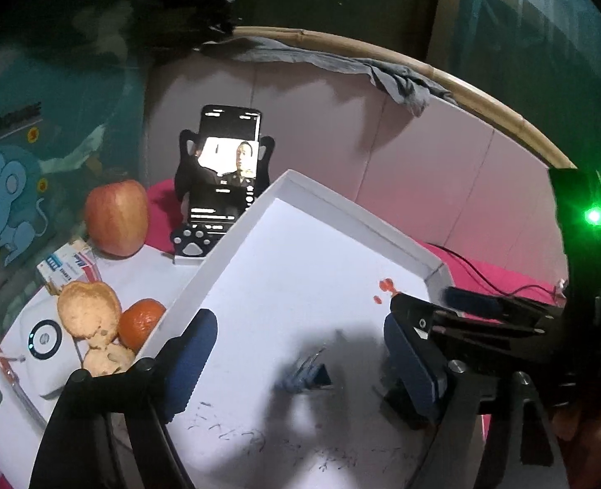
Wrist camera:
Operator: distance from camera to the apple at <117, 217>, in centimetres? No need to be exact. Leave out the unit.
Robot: 21
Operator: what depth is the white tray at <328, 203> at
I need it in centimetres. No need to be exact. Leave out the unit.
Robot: 31
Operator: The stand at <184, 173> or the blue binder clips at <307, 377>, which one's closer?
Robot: blue binder clips
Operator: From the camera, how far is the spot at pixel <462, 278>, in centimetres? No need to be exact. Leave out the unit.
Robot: 37
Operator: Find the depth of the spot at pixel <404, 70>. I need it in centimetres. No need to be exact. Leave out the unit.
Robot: 29
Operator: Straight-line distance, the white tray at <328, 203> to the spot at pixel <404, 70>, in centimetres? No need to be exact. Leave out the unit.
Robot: 24
